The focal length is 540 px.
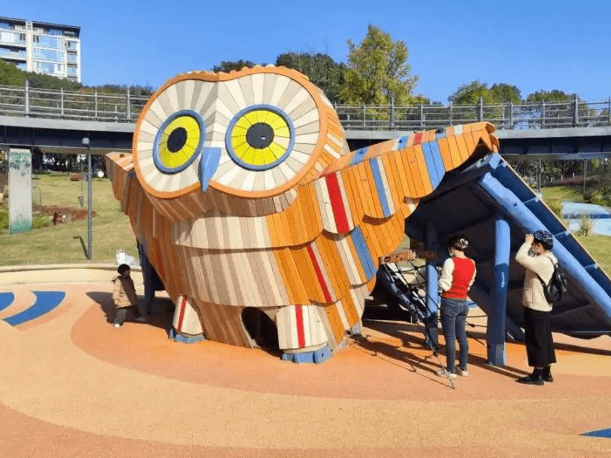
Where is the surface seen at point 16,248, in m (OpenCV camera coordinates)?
(-11.93, 0.79, 21.45)

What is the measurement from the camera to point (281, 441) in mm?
5284

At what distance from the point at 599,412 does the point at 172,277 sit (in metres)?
6.20

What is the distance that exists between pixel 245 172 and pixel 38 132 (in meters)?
24.8

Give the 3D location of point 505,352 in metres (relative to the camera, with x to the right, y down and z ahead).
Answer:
(3.16, 1.95, 8.68)

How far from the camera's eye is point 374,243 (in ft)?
25.3

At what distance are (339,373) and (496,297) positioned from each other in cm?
257

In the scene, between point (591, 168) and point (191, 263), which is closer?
point (191, 263)

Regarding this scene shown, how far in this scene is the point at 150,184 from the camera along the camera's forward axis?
8006 millimetres

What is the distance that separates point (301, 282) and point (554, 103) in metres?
27.2

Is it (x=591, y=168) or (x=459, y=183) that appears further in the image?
(x=591, y=168)

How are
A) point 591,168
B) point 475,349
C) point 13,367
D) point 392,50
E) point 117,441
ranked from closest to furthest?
point 117,441
point 13,367
point 475,349
point 392,50
point 591,168

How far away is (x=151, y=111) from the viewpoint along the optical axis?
8483mm

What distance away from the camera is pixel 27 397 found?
6.32m

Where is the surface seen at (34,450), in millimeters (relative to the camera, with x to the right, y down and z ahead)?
(-2591, 2114, 4978)

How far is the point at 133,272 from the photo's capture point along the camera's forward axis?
53.5 feet

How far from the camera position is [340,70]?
54.9m

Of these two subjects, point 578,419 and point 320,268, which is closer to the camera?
point 578,419

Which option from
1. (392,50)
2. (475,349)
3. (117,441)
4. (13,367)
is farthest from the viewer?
(392,50)

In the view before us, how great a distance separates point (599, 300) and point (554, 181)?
6629cm

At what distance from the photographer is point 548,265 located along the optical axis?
721cm

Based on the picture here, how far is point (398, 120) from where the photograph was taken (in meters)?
33.7

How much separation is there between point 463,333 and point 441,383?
2.35 ft
